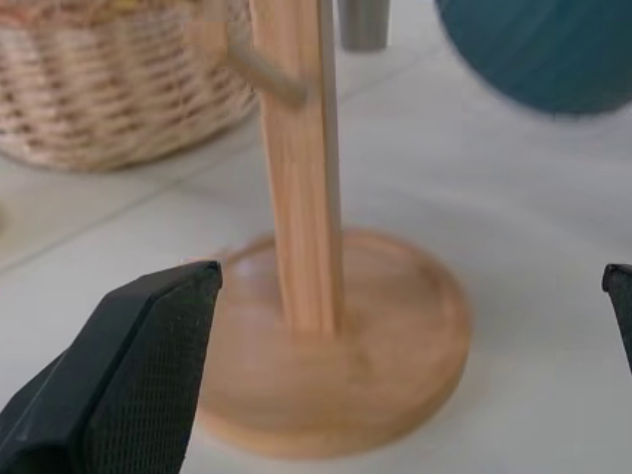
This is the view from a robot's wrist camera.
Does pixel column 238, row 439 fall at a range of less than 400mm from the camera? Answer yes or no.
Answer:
Yes.
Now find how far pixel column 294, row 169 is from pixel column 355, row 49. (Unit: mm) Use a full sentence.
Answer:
Taking depth into account, pixel column 355, row 49 and pixel column 294, row 169 are 373mm apart.
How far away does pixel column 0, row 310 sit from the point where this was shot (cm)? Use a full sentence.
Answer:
Along the camera's viewing axis, pixel column 0, row 310 is 28.8cm out.
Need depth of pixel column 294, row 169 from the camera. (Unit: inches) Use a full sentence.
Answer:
The camera sees pixel column 294, row 169 at a depth of 7.6in.
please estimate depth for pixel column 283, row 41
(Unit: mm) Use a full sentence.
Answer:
The depth of pixel column 283, row 41 is 170mm.
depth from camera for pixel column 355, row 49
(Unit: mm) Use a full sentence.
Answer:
Pixel column 355, row 49 is at a depth of 532mm.
